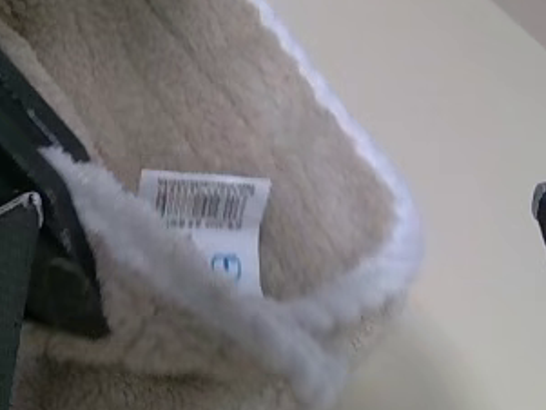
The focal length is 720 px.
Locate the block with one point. Block not found
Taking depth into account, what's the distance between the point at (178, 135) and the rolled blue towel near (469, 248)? Rolled blue towel not found
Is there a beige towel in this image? Yep
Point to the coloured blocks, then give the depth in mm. Not in view
